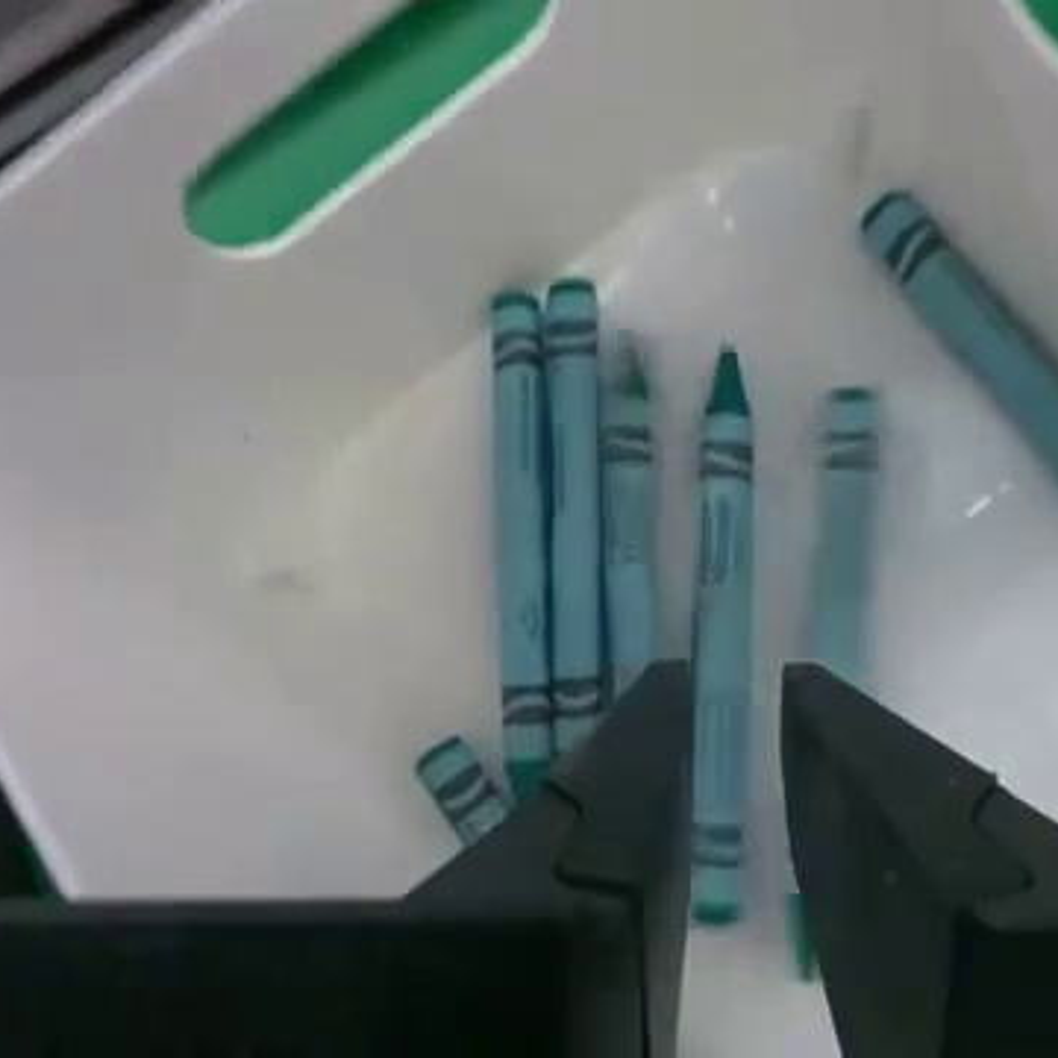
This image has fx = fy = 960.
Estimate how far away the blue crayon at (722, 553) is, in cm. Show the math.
Physical span ≈ 9.3 cm
Opposite edges: (722, 354), (722, 924)
Span in pixels = 924 − 354 = 570 px
Depth = focal length × physical span / span in pixels = 960 × 9.3 / 570 = 15.7 cm
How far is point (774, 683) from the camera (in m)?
0.159
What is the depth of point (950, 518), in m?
0.161
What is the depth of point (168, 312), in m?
0.137
